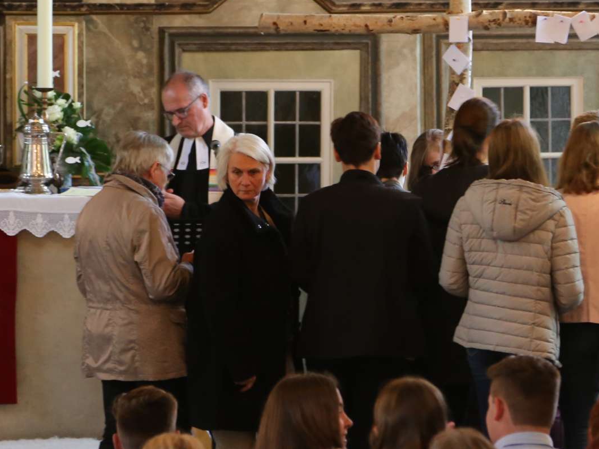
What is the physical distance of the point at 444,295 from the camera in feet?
29.1

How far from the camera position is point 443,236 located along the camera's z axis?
8978mm

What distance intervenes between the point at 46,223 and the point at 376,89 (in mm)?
9365

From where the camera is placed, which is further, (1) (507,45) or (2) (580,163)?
(1) (507,45)

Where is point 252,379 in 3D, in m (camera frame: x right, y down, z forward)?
(-0.16, 0.54, 8.32)

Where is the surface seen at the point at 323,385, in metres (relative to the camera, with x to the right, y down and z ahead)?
(0.06, 0.42, 6.30)

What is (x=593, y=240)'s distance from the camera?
8424mm

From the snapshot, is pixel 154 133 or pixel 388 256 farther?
pixel 154 133

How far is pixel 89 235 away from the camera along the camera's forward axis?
8685 mm

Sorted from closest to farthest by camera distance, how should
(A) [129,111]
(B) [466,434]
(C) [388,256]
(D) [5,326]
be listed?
(B) [466,434], (C) [388,256], (D) [5,326], (A) [129,111]

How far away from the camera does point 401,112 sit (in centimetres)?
1925

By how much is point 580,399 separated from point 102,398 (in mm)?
2569

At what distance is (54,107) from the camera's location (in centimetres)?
1415

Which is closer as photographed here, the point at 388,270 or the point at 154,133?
the point at 388,270

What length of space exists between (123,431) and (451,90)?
23.4ft

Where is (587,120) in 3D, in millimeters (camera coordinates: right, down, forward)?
(1048, -378, 8741)

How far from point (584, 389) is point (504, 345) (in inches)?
20.0

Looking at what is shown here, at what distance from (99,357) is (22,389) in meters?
1.67

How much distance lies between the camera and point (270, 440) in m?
6.20

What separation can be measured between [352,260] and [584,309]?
0.84 meters

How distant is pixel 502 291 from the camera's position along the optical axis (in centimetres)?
811

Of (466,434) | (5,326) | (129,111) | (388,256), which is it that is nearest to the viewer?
(466,434)

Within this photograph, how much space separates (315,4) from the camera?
19.1 meters
